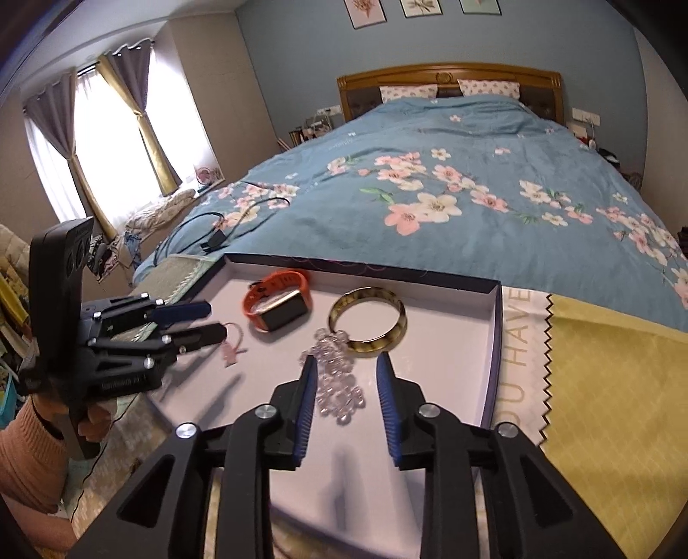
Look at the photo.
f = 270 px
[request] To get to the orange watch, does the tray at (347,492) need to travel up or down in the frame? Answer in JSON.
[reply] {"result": "up"}
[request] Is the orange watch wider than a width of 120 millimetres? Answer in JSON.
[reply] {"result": false}
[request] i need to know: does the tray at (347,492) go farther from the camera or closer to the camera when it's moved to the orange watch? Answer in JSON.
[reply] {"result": "farther"}
